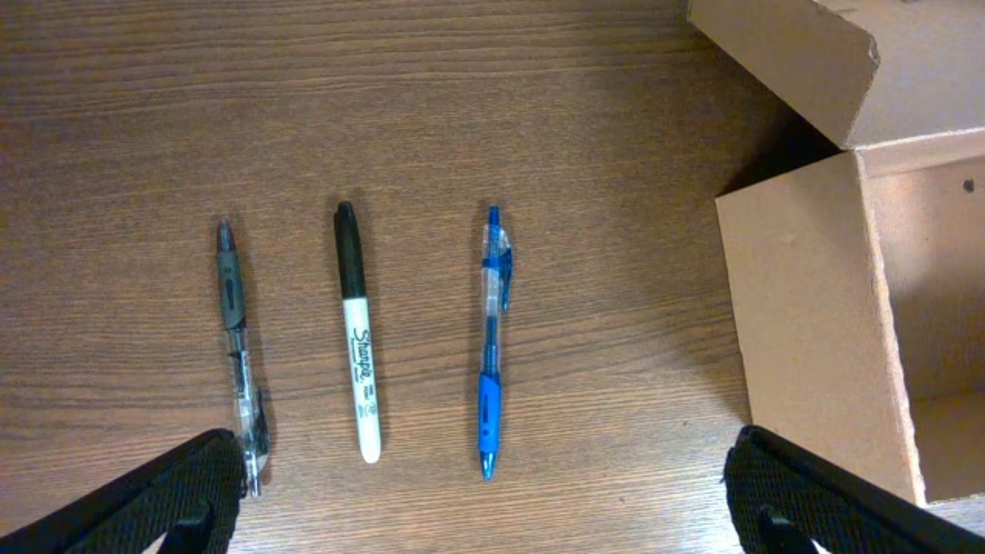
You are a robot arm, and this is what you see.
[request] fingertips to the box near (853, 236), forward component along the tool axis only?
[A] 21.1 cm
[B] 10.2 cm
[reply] B
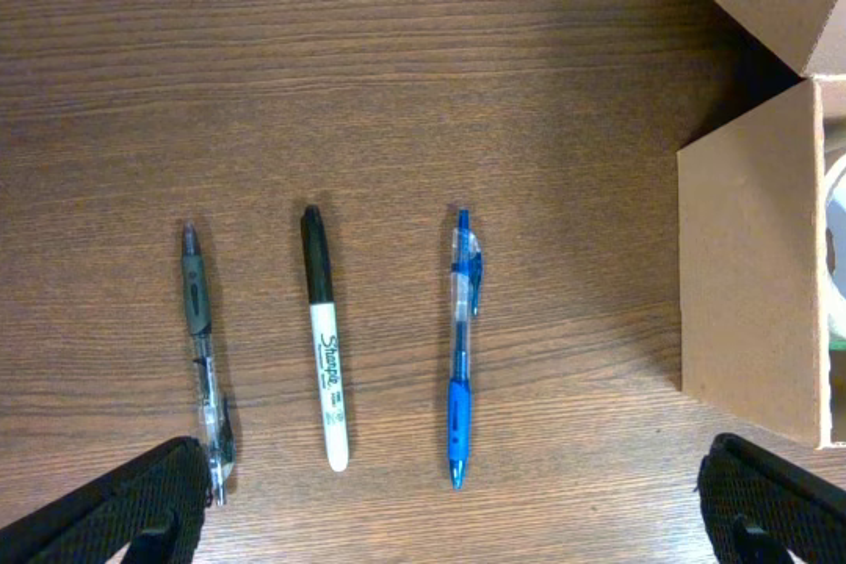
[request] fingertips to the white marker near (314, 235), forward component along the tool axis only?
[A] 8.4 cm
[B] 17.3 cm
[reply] B
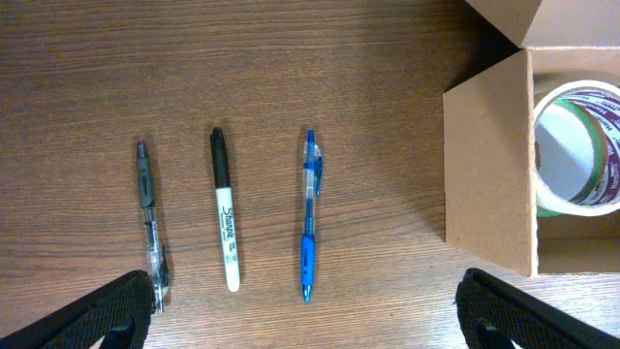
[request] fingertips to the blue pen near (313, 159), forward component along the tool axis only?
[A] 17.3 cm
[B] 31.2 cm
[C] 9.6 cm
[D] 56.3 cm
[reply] A
